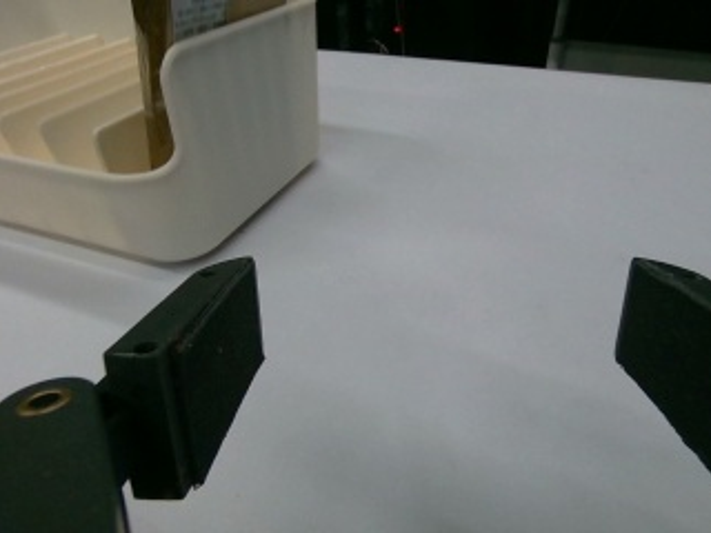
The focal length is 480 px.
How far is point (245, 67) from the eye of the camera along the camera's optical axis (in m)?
0.21

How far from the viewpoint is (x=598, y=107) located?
0.34m

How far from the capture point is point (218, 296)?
0.08 m

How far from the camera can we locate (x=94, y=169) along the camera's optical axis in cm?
21.6

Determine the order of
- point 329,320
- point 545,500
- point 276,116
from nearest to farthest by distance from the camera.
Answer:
point 545,500, point 329,320, point 276,116

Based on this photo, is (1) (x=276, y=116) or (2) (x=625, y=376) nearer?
(2) (x=625, y=376)

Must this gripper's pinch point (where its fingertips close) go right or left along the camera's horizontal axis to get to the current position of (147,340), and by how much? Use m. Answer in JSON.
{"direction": "left", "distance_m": 0.047}

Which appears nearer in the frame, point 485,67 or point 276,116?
point 276,116

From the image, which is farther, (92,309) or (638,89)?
(638,89)

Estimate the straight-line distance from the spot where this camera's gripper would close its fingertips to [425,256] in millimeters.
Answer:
108

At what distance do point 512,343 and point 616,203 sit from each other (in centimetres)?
11.7

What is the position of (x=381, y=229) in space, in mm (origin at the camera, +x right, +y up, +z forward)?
(13, 18, 237)

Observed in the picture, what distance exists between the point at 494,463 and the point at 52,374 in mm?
158

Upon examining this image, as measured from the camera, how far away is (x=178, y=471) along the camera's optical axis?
6.9 cm

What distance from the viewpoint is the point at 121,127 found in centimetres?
20.0

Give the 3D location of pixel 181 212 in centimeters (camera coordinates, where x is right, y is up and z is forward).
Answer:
(-7.1, 2.2, 20.4)

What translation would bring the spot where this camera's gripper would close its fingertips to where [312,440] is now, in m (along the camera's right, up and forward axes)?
(-0.032, -0.048, 0.041)

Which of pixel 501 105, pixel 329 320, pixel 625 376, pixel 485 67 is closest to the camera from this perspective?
pixel 625 376

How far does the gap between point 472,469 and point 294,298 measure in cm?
9.9

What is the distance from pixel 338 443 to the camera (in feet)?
0.49

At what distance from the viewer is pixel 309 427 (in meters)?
0.16

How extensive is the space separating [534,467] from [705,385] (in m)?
0.08

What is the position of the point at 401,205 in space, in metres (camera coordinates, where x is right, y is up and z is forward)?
(0.024, 0.032, 0.252)

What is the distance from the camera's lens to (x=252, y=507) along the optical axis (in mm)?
138

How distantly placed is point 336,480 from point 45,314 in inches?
5.85

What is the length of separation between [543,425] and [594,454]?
16mm

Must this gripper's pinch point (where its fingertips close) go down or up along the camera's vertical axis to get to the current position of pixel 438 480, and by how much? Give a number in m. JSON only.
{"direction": "down", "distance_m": 0.056}
